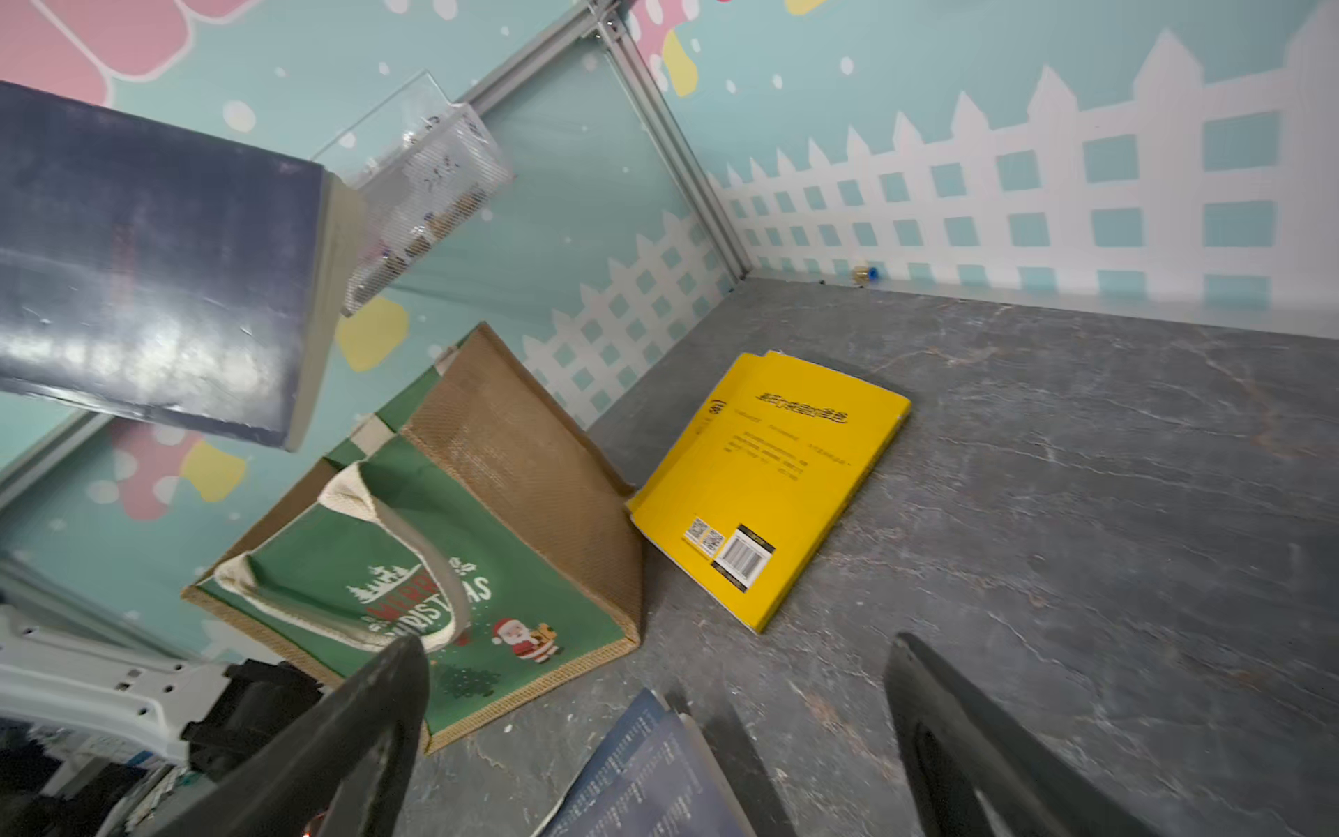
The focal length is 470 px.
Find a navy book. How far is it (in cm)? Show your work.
Pixel: (143, 254)
Edge pixels: (127, 417), (189, 130)
Span in pixels = √((189 − 127)² + (417 − 130)²) = 294 px
Actual span ≈ 13.4 cm
Depth = focal length × actual span / span in pixels = 470 × 13.4 / 294 = 21.4 cm
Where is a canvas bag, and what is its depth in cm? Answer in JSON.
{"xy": [472, 579], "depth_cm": 36.0}
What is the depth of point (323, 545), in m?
0.324
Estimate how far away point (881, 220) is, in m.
0.523
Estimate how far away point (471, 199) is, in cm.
54.4
